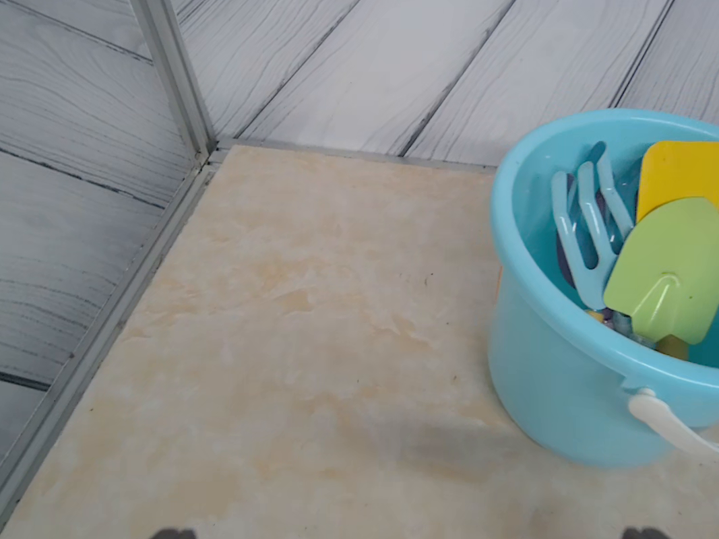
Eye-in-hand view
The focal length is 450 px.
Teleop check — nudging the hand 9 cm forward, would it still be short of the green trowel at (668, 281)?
Yep.
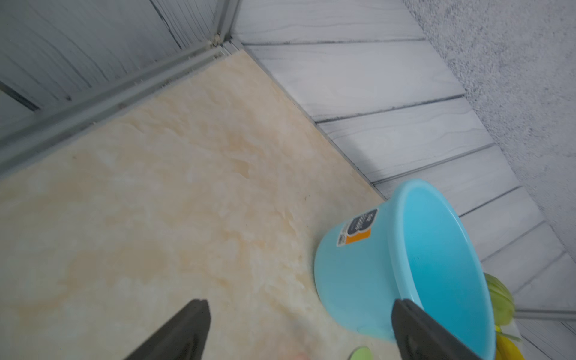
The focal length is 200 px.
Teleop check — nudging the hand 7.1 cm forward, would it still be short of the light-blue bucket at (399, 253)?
Yep.
